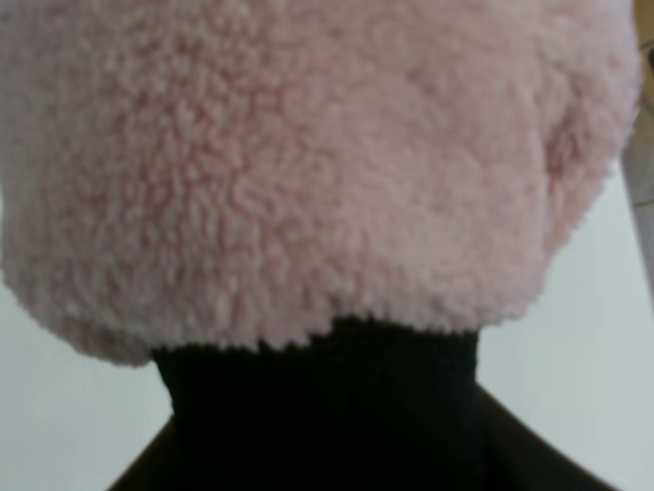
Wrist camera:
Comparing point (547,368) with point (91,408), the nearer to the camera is point (91,408).
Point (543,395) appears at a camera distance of 39 centimeters.
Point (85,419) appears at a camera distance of 29 centimeters.
